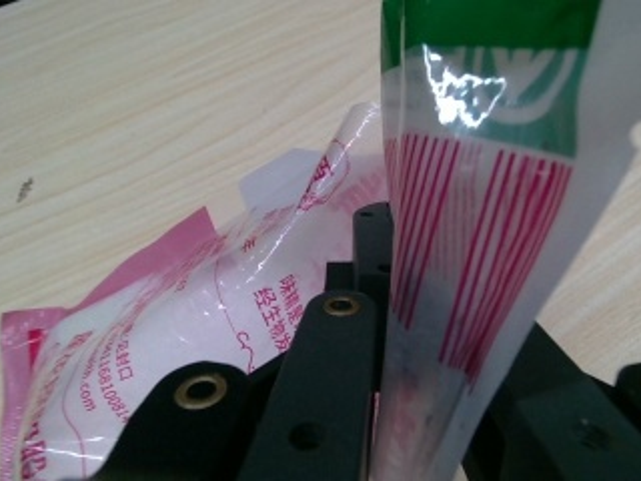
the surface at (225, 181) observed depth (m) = 0.213
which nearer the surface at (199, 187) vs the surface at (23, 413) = surface at (23, 413)
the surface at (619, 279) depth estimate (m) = 0.150
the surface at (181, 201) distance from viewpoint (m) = 0.211
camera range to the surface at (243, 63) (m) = 0.263
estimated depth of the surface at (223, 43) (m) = 0.278
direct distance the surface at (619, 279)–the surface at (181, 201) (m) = 0.188
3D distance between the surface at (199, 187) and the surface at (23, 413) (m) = 0.111
